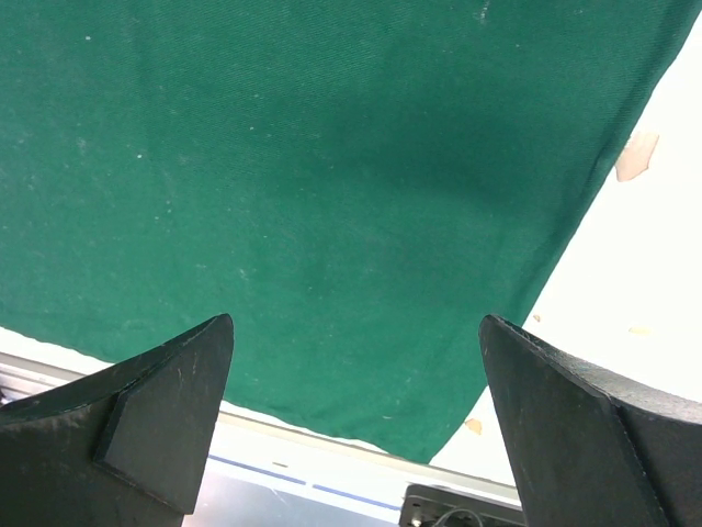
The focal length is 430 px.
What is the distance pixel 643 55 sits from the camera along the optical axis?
5.15 inches

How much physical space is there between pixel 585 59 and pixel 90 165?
21.4cm

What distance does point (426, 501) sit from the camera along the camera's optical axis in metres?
0.339

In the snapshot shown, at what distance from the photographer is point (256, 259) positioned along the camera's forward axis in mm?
222

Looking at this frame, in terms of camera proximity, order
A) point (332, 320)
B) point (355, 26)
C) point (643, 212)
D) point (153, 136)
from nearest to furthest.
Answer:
point (355, 26)
point (643, 212)
point (153, 136)
point (332, 320)

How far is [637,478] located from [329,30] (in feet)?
0.492

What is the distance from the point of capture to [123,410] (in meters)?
0.080

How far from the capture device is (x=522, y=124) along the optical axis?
0.499 feet

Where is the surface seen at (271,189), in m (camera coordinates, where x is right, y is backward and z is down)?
(-0.039, -0.192, -0.036)

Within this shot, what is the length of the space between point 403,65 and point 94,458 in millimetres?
141

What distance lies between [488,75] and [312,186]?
8.2 cm

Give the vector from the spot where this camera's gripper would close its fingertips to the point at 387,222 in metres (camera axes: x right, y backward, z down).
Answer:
(0.014, -0.041, -0.039)

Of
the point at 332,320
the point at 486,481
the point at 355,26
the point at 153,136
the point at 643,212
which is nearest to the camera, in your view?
the point at 355,26

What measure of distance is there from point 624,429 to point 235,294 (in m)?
0.209

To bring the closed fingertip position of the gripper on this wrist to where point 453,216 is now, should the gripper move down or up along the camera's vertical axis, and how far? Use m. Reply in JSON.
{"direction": "up", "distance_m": 0.040}

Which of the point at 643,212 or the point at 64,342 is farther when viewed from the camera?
the point at 64,342

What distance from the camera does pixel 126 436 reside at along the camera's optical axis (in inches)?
3.21

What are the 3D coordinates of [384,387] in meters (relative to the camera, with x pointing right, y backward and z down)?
(0.015, -0.264, 0.071)

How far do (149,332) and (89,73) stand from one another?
0.170 m

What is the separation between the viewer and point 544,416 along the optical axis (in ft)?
0.320

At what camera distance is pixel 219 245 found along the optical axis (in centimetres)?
22.1

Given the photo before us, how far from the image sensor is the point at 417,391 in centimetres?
25.9

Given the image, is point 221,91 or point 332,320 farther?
point 332,320

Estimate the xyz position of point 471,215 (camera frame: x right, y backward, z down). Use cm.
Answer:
(4.6, -17.9, -2.3)

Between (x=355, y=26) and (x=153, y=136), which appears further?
(x=153, y=136)

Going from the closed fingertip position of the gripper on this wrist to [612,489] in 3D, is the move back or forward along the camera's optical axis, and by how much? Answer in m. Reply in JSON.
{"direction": "back", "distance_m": 0.077}

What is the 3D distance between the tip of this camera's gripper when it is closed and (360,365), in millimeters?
115
